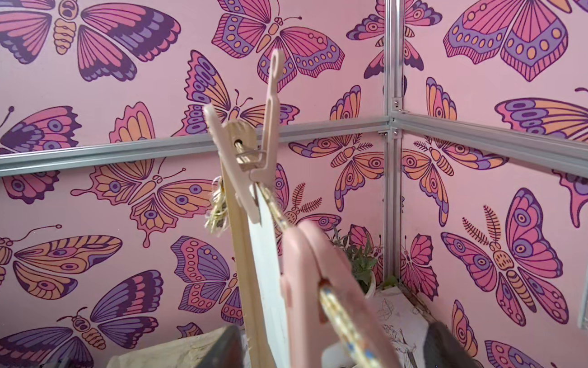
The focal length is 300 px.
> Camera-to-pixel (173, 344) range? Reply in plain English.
The distance from the camera to pixel (173, 344) is 67.7 centimeters.
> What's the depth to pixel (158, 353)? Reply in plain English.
The camera is separated from pixel (158, 353) by 66.3 centimeters.
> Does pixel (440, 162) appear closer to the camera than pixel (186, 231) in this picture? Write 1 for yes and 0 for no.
1
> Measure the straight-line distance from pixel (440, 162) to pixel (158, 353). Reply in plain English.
A string stretched from pixel (440, 162) to pixel (158, 353) would measure 66.5 centimeters.
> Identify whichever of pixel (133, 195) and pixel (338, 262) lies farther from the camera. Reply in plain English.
From the camera's viewpoint, the farther of pixel (133, 195) and pixel (338, 262) is pixel (133, 195).
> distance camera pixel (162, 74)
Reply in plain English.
In camera coordinates, pixel (162, 74) has a depth of 58.5 centimeters.
